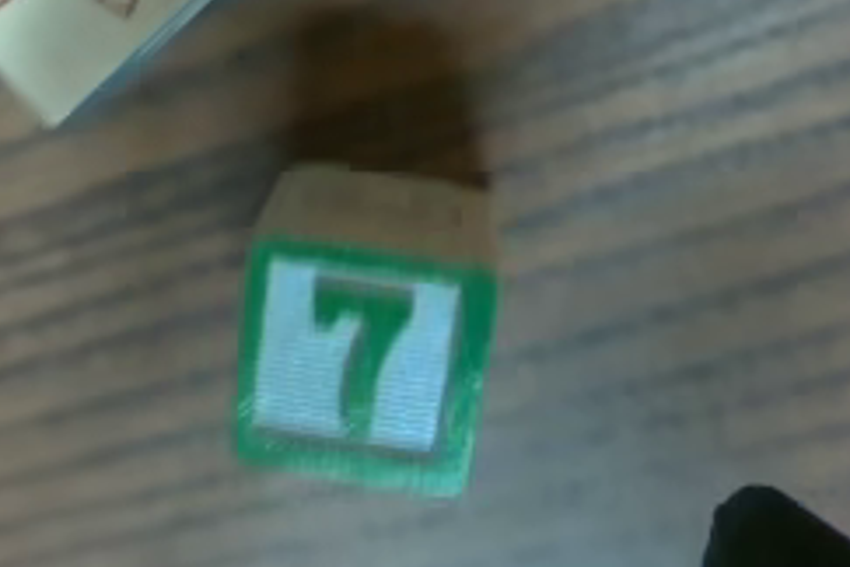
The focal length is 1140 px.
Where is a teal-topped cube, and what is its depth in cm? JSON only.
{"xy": [369, 320], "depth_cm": 13.2}
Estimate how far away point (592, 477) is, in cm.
16.7
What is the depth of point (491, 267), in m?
0.13
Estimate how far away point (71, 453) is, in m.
0.17
